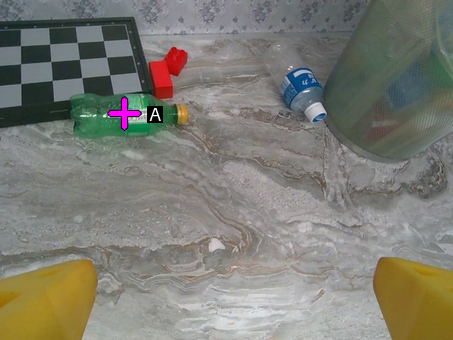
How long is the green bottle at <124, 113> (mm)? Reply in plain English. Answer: The actual length of the green bottle at <124, 113> is close to 158 millimetres.
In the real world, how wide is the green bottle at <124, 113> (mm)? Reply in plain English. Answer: A grasp on the green bottle at <124, 113> requires a jaw opening of about 59 millimetres.
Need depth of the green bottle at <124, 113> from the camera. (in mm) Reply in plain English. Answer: Relative to the camera, the green bottle at <124, 113> sits at a depth of 377 millimetres.
